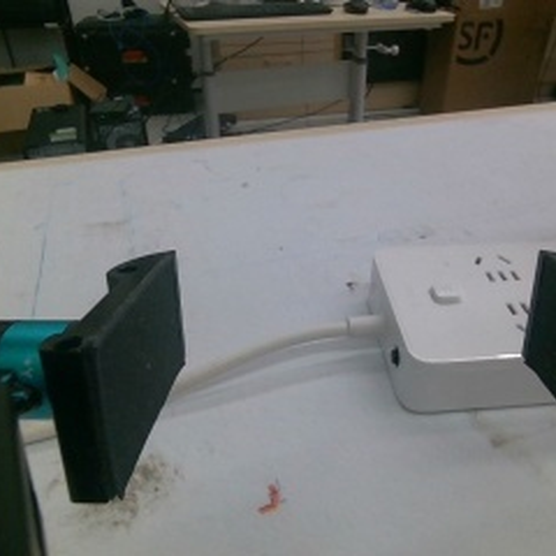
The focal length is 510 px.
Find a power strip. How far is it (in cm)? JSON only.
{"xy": [452, 290], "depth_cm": 23.1}
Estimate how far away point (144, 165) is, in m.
0.432
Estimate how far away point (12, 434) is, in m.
0.054
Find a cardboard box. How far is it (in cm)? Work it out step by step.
Position in the image: (485, 52)
Opposite edges: (427, 56), (543, 56)
Span in pixels = 543 - 427 = 116 px
Physical span ~ 59.3 cm
Distance from the camera = focal length * physical span / span in pixels = 510 * 59.3 / 116 = 260.7 cm
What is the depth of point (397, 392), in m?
0.218
